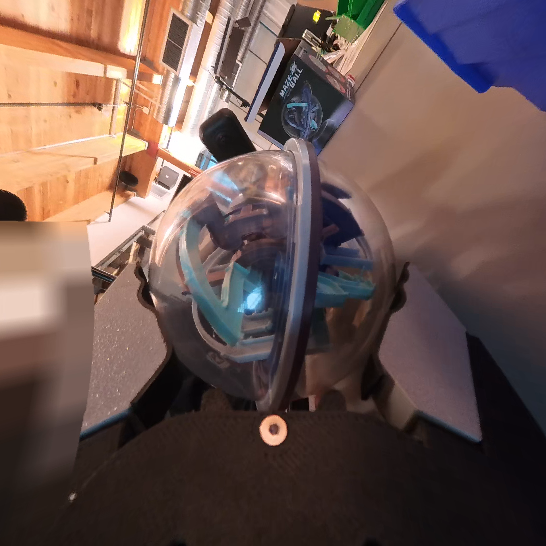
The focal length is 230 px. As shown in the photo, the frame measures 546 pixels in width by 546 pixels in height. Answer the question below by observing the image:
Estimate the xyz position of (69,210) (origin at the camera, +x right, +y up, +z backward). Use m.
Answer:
(-3.682, 1.136, -4.151)

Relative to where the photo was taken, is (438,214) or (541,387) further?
(438,214)

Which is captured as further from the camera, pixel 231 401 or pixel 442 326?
pixel 231 401

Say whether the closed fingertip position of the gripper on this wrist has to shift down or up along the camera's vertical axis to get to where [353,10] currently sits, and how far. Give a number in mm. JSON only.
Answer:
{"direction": "up", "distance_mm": 934}

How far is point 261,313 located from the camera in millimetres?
95

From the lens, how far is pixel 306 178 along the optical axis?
9.2cm

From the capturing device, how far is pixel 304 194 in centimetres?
8.8

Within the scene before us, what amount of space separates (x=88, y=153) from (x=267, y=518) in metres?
4.939

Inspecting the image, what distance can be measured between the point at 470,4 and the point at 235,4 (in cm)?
758.3

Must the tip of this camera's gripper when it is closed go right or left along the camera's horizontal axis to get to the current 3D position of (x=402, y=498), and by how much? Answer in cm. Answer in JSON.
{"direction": "right", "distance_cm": 2.4}

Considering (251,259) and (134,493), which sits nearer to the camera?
(134,493)

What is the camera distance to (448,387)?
62 millimetres

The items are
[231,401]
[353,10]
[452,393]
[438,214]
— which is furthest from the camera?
[353,10]

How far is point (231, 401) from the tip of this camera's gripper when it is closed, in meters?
0.210

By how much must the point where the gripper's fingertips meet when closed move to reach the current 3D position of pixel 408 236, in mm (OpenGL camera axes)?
(106, 15, -25)

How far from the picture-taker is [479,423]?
55mm

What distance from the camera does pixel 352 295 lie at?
9.9cm

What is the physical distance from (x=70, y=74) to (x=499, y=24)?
467.3cm

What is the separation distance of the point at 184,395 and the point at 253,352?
285 mm

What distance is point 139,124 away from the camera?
4.776 meters

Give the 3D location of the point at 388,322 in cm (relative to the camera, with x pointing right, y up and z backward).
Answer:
(4.2, -1.8, -8.4)

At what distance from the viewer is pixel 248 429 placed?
1.96 inches

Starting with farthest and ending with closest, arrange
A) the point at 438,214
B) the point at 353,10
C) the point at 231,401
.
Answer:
1. the point at 353,10
2. the point at 231,401
3. the point at 438,214

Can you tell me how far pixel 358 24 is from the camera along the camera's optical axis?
852 mm

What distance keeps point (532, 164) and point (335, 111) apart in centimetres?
50.6

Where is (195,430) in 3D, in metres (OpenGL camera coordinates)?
(-0.017, -0.034, -0.050)

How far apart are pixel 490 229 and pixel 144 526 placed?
0.587 feet
